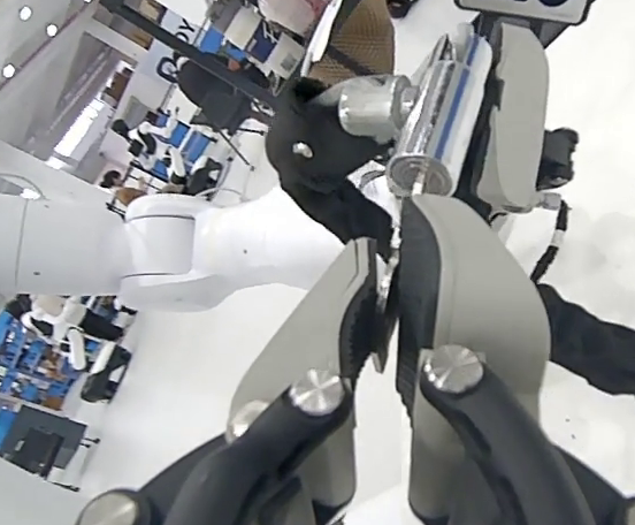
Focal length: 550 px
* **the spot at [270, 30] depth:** 44 inches
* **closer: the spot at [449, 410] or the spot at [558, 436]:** the spot at [449, 410]
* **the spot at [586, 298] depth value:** 14 inches
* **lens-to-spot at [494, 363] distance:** 4 inches
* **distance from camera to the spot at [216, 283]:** 20 inches
